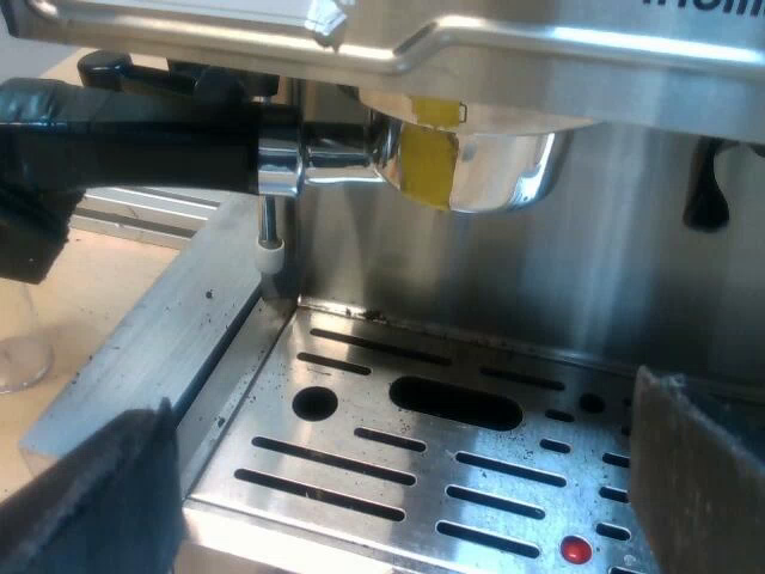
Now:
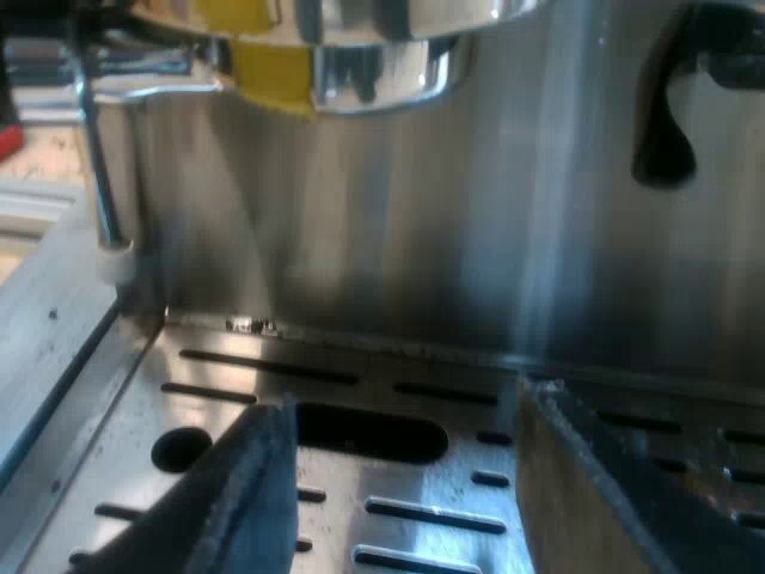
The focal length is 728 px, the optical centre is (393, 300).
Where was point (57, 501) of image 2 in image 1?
[222, 433]
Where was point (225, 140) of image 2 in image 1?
hidden
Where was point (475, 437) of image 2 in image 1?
[543, 413]
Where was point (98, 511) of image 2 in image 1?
[254, 442]
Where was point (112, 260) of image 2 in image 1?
[269, 254]
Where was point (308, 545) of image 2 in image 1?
[412, 481]
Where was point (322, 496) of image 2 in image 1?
[422, 447]
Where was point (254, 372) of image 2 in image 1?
[367, 350]
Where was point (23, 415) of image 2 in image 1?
[191, 369]
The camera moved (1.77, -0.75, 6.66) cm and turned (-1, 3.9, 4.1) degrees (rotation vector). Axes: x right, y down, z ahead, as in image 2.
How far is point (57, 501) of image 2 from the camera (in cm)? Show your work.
In image 1: (222, 433)
Lens distortion: small
Corrected for the turn = (222, 433) rotated by (1, -3.9, -4.1) degrees = (179, 436)
Shift in x = 179 − 57 = 122 px
Pixels from centre = 179 − 393 = -214 px
Depth = (focal length × move right − pixels from centre × move ahead) ÷ shift = (728 × 1.77 − (-214) × 6.66) ÷ 122 = (1288.56 − (-1425.24)) ÷ 122 = 2713.8 ÷ 122 = 22.2 cm
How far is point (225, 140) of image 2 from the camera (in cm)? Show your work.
In image 1: hidden, so can't triangulate
Depth ≈ 23.3 cm
